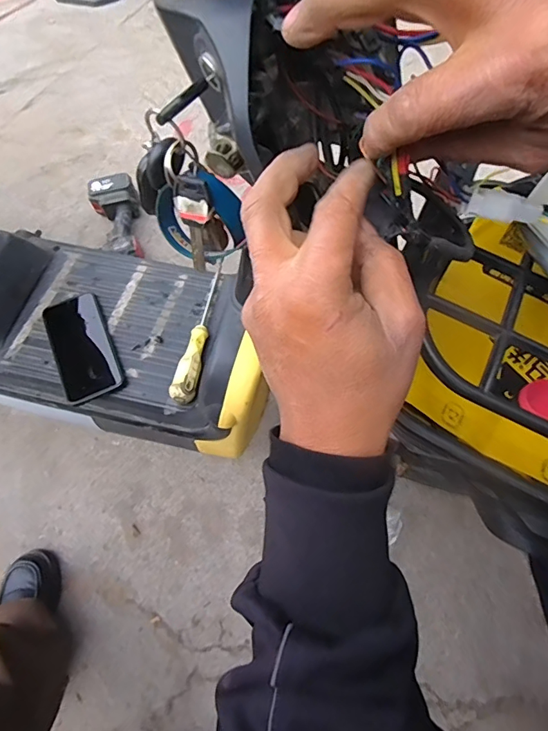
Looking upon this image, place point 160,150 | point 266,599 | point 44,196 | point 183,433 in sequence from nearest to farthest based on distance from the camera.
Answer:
point 266,599, point 160,150, point 183,433, point 44,196

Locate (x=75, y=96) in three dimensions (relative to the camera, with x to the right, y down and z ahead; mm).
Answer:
(-593, -801, 1375)

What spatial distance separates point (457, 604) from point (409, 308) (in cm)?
73.0

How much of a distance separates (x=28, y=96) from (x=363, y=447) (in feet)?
5.40

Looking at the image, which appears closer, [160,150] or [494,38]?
[494,38]

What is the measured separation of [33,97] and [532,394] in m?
1.60

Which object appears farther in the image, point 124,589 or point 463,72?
point 124,589

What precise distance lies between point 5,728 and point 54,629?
261 mm

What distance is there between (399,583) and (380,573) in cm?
2.7

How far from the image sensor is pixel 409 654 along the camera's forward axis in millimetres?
248

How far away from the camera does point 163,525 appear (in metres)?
0.84

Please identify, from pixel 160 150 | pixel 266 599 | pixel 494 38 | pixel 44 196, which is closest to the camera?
pixel 494 38

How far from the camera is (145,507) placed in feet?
2.82

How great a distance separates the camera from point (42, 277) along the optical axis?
69.7cm

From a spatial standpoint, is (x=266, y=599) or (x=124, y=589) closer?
(x=266, y=599)

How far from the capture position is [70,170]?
123.2 cm

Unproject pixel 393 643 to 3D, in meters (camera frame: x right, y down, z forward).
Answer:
(0.058, 0.134, 0.222)

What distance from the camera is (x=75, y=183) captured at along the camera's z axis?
48.06 inches

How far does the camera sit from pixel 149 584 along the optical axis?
2.613ft

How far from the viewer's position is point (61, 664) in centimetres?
70.4

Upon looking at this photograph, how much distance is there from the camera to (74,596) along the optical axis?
0.80 meters

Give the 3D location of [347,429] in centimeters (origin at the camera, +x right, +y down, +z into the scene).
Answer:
(3.5, 3.0, 21.9)

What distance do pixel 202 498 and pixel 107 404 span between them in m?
0.32
